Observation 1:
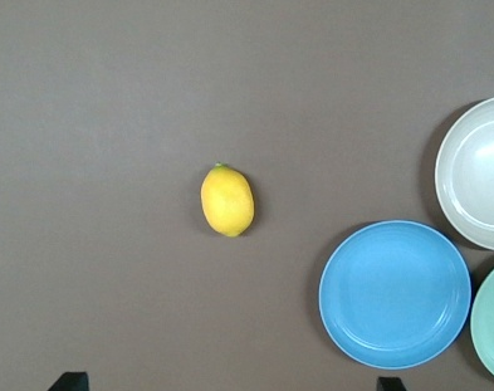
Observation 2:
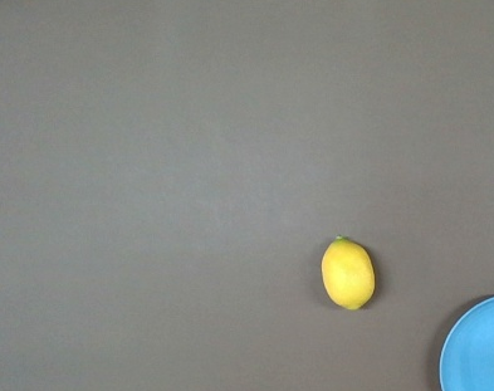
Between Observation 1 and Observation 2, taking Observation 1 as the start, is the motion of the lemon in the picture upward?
no
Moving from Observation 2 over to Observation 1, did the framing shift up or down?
down
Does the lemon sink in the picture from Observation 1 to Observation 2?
yes
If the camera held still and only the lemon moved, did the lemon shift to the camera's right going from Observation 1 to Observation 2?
yes
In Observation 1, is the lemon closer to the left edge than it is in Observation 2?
yes
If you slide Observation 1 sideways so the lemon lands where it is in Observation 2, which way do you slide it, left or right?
right
